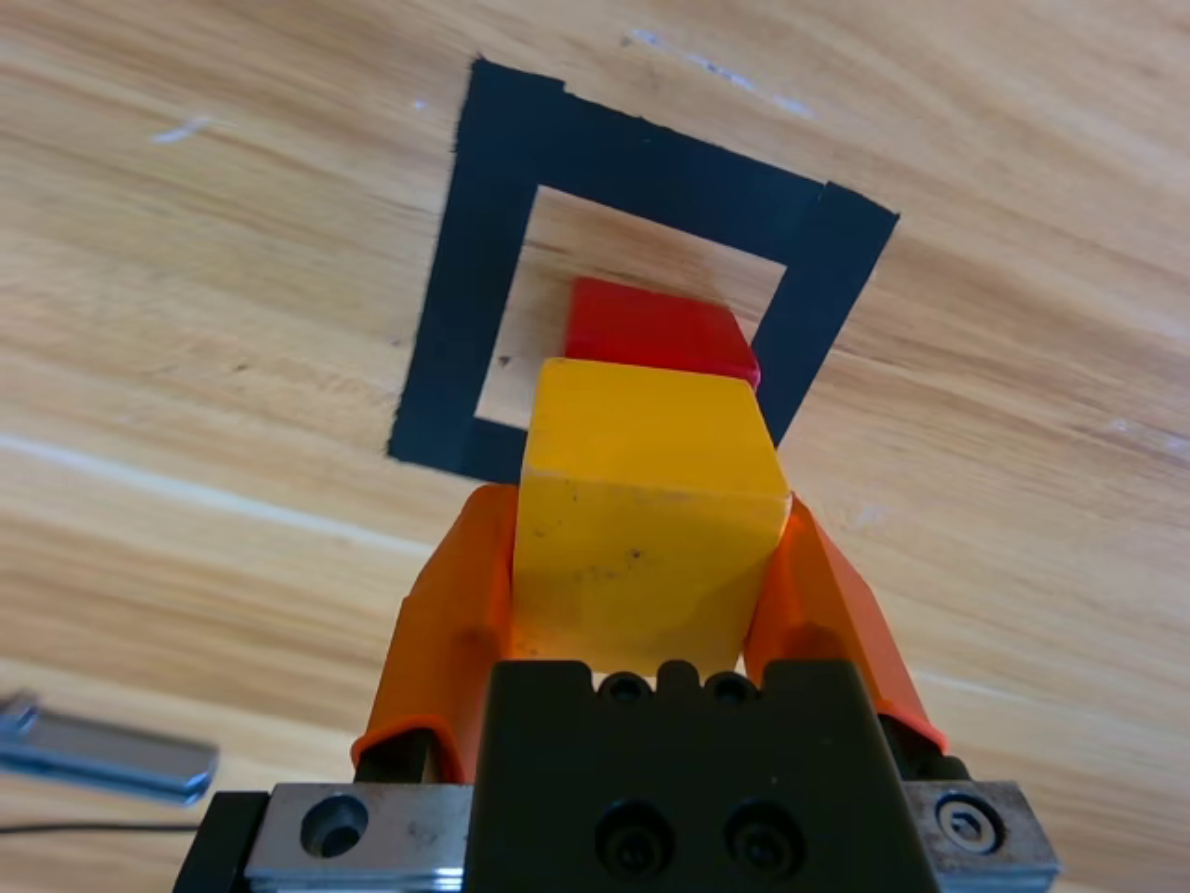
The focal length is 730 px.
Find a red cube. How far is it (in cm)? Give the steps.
Position in the image: (621, 324)
Edges: (569, 316), (749, 345)
Apparent span = √((749 - 569)² + (345 - 316)²) = 182 px
True span ≈ 3.9 cm
Depth = focal length · true span / apparent span = 730 · 3.9 / 182 = 15.6 cm
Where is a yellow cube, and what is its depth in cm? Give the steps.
Position in the image: (655, 492)
Edges: (520, 507), (778, 537)
Apparent span = √((778 - 520)² + (537 - 507)²) = 260 px
True span ≈ 4.3 cm
Depth = focal length · true span / apparent span = 730 · 4.3 / 260 = 12.1 cm
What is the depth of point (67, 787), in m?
0.276
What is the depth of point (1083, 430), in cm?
19.9
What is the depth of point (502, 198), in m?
0.168
